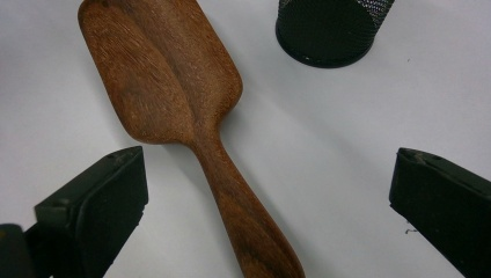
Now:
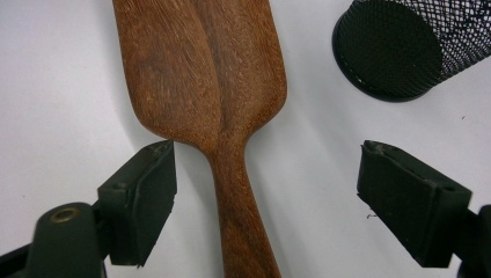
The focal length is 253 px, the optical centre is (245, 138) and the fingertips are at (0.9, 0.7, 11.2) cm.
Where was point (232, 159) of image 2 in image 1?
[209, 142]
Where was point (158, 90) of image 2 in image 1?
[138, 108]
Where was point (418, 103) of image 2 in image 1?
[364, 60]
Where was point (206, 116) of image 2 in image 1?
[179, 115]
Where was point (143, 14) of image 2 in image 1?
[115, 58]
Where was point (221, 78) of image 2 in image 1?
[183, 84]
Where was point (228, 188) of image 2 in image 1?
[212, 165]
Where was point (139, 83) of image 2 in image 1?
[124, 108]
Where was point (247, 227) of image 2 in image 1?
[236, 193]
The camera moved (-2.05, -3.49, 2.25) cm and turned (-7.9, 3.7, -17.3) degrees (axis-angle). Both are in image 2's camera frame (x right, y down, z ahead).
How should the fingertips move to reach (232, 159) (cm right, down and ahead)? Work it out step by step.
In image 1: (209, 142)
Lens distortion: small
With the camera's turn undone = (209, 142) rotated by (7.9, -3.7, 17.3) degrees = (198, 94)
Disparity in y = 94 − 159 = -65 px
Pixels from centre = 94 − 138 = -44 px
Depth = (focal length × move down − pixels from centre × move ahead) ÷ disparity = (253 × (-3.49) − (-44) × 2.25) ÷ (-65) = (-882.97 − (-99)) ÷ (-65) = -783.97 ÷ (-65) = 12.1 cm
Right of the camera = (x − centre x) × depth ÷ focal length = (232 − 245) × 12.1 ÷ 253 = -0.6 cm
Down from the camera = (y − centre y) × depth ÷ focal length = (159 − 138) × 12.1 ÷ 253 = 1.0 cm
From the fingertips = (right, down, depth) − fingertips = (-0.6, 1.0, 12.1) − (0.9, 0.7, 11.2) = (-1.5, 0.3, 0.9) cm
Would the fingertips close on that exact spot? maybe
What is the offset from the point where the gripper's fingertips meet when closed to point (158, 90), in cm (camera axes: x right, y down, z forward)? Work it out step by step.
In image 1: (138, 108)
Lens distortion: small
With the camera's turn undone = (138, 108) rotated by (7.9, -3.7, 17.3) degrees = (134, 35)
Disparity in y = 35 − 90 = -55 px
Pixels from centre = 35 − 138 = -103 px
Depth = (focal length × move down − pixels from centre × move ahead) ÷ disparity = (253 × (-3.49) − (-103) × 2.25) ÷ (-55) = (-882.97 − (-231.75)) ÷ (-55) = -651.22 ÷ (-55) = 11.8 cm
Right of the camera = (x − centre x) × depth ÷ focal length = (158 − 245) × 11.8 ÷ 253 = -4.1 cm
Down from the camera = (y − centre y) × depth ÷ focal length = (90 − 138) × 11.8 ÷ 253 = -2.2 cm
From the fingertips = (right, down, depth) − fingertips = (-4.1, -2.2, 11.8) − (0.9, 0.7, 11.2) = (-5.0, -2.9, 0.6) cm
Would the fingertips close on that exact spot? no
